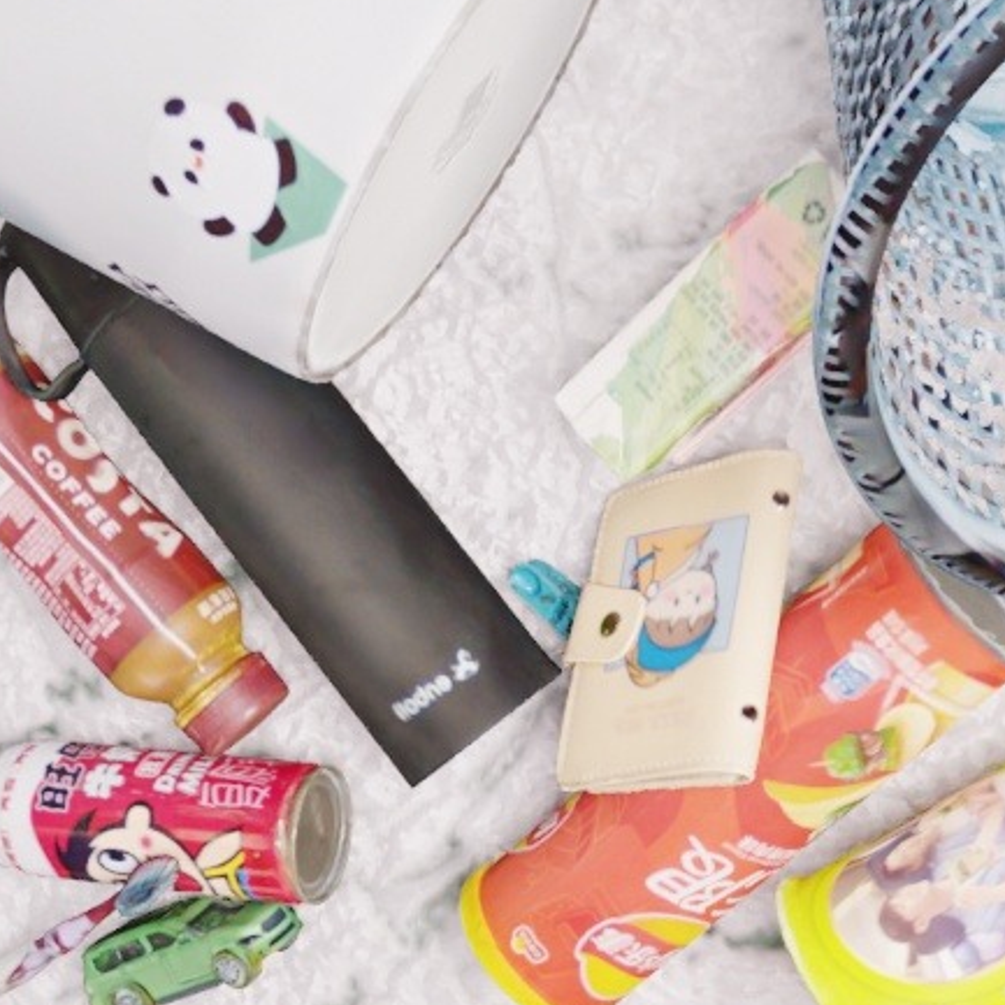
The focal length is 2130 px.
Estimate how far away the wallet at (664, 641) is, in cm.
71.5
